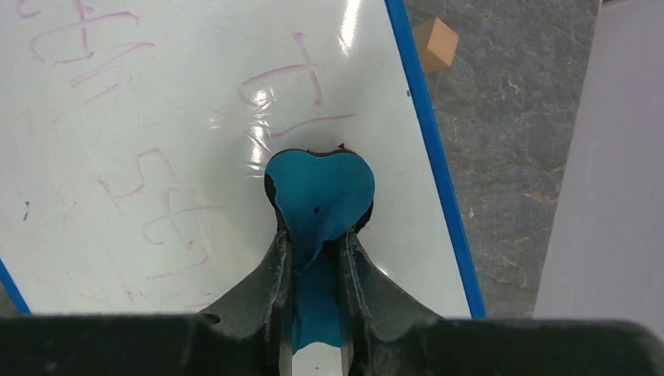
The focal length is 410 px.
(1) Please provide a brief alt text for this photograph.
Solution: Gripper with teal object over marked whiteboard
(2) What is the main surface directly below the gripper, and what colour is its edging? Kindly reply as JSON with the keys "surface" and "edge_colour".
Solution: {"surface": "glossy whiteboard", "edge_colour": "blue"}
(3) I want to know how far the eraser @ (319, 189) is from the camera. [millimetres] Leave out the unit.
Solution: 134
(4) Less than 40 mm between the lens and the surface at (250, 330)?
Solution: Nope.
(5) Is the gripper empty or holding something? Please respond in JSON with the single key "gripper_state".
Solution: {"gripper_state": "holding something"}
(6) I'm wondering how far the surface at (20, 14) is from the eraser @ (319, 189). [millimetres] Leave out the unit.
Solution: 134
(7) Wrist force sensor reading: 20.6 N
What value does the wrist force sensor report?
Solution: The wrist force sensor reports 20.6 N.
